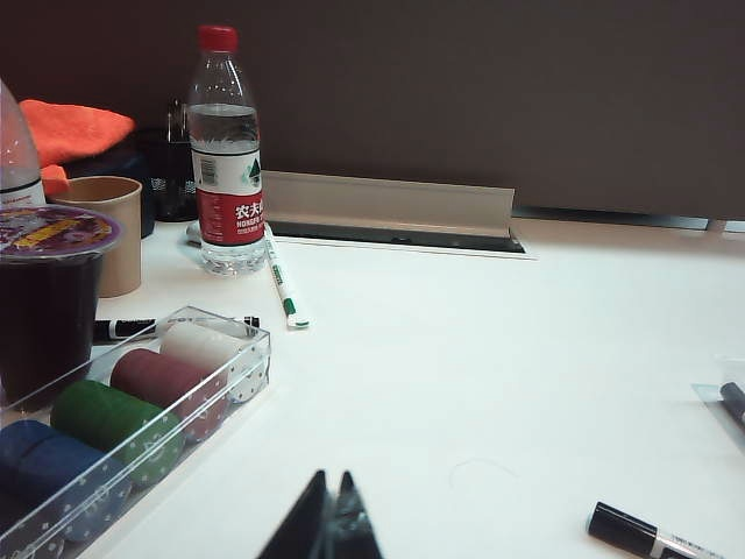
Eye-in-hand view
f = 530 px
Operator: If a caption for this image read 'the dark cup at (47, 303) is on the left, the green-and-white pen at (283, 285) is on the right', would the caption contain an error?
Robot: no
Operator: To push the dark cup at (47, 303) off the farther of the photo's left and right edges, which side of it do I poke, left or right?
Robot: left
